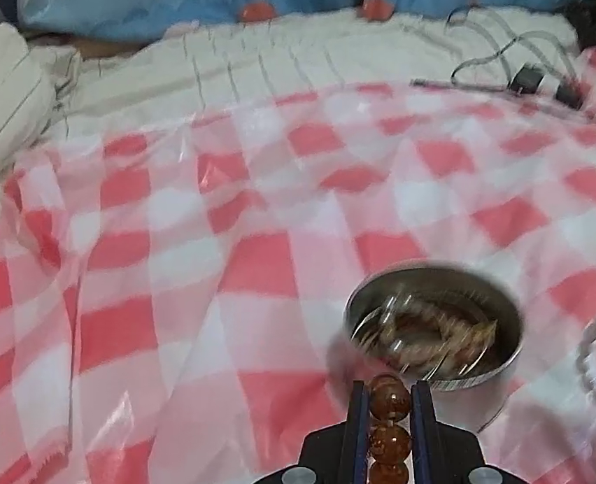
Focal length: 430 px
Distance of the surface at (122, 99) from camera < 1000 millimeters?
yes
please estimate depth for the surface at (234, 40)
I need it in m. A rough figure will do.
roughly 0.77 meters
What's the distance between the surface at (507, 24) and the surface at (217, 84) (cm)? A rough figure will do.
roughly 63 centimeters
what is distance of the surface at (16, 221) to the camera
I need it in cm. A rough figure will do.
roughly 36 centimeters
